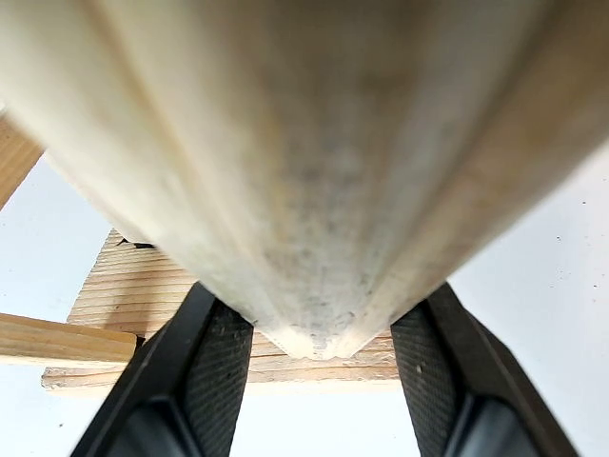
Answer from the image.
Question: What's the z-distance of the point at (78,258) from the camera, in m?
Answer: 0.239

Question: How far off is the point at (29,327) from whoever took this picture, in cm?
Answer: 10.9

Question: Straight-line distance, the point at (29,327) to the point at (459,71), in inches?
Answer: 6.1

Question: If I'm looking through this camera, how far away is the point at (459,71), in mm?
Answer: 33

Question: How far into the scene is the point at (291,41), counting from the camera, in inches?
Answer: 1.2

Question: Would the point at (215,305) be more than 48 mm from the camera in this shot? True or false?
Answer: true

